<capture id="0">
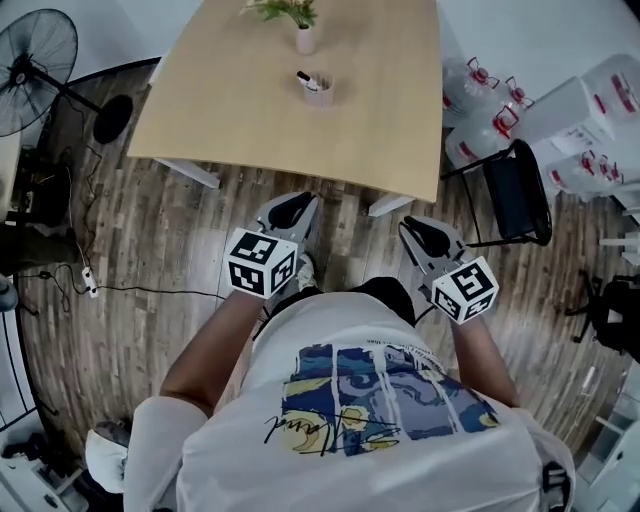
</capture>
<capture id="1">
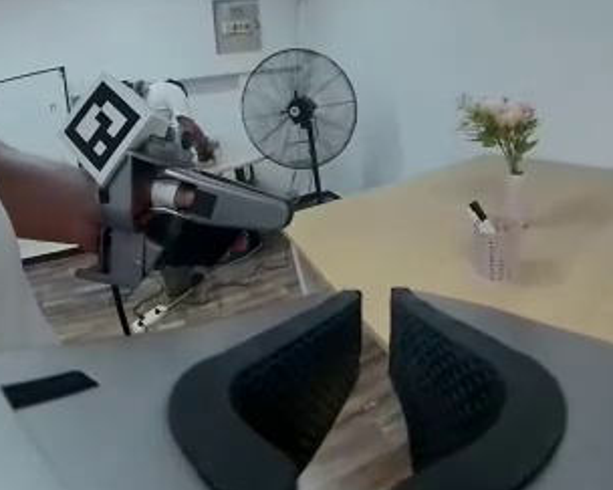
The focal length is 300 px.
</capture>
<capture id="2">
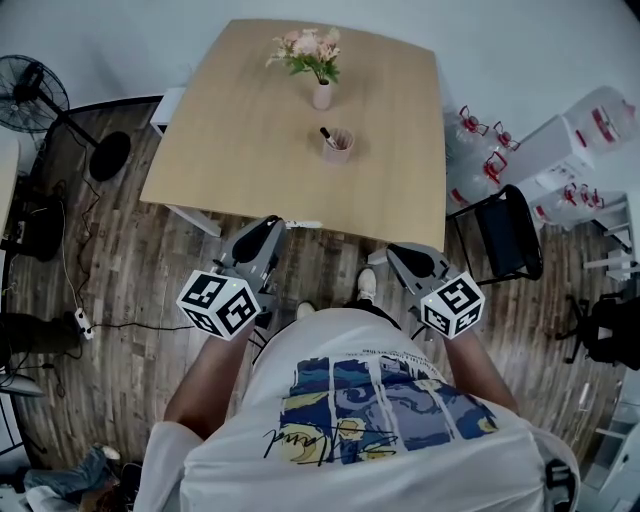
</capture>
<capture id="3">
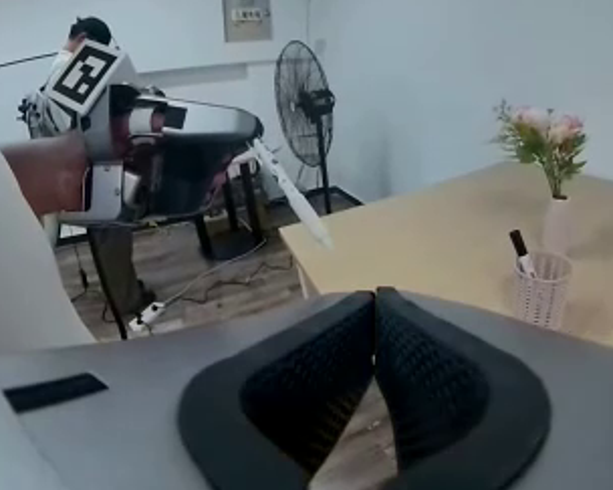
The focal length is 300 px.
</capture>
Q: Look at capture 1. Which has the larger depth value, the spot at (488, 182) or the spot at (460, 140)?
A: the spot at (460, 140)
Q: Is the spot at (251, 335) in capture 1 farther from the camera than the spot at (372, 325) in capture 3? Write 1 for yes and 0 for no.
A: 0
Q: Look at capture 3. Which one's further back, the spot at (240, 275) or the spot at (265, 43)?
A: the spot at (265, 43)
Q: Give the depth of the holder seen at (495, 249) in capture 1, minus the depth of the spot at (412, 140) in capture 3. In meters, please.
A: -1.2m
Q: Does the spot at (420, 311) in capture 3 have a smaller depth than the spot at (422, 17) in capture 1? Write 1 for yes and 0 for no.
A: 1
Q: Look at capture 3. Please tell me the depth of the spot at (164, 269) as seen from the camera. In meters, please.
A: roughly 2.3m
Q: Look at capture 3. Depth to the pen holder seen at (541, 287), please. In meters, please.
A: roughly 0.4m
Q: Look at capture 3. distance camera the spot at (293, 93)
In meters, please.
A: roughly 1.7m
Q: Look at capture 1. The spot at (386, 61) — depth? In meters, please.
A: roughly 1.6m
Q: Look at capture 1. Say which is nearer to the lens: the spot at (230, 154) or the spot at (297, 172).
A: the spot at (230, 154)
